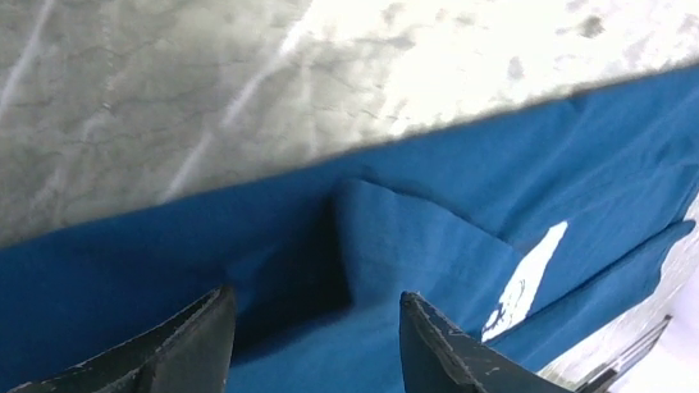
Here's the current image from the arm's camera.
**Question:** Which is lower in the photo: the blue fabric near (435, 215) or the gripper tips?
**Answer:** the gripper tips

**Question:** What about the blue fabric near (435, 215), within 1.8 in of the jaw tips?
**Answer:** no

